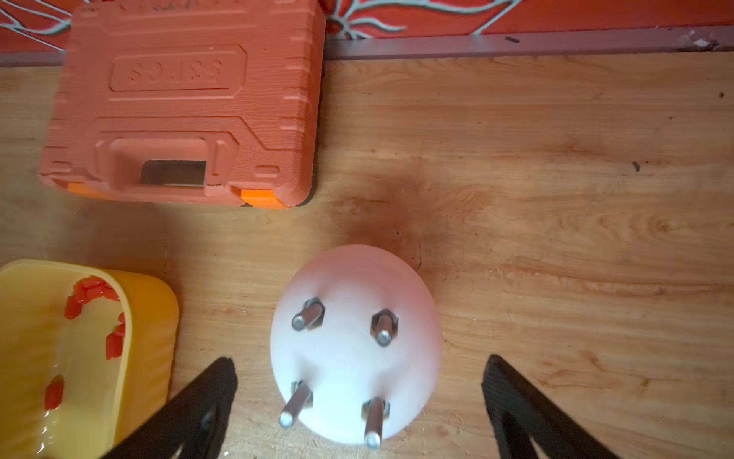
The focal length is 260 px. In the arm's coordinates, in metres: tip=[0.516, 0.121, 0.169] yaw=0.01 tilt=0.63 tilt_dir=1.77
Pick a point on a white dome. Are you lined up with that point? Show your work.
White dome: pixel (349, 369)
Going straight down, the gripper lands at: (371, 337)
Error right in the picture ≈ -0.011 m
Error up in the picture ≈ -0.016 m
Picture right, in the arm's axes = (cos(yaw), sin(yaw)) = (cos(0.01), sin(0.01)) = (1.000, 0.010)
Picture up, in the arm's axes = (-sin(yaw), cos(yaw)) = (-0.010, 1.000)
Move = error right · picture right + error up · picture up = -0.011 · (1.000, 0.010) + (-0.016) · (-0.010, 1.000) = (-0.011, -0.016) m
Goal = tip + move = (0.516, 0.121) + (-0.011, -0.016) = (0.505, 0.105) m
Length of the move = √((-0.011)² + (-0.016)²) = 0.019 m
Lined up (within 0.02 m)? 0.019 < 0.02, so yes
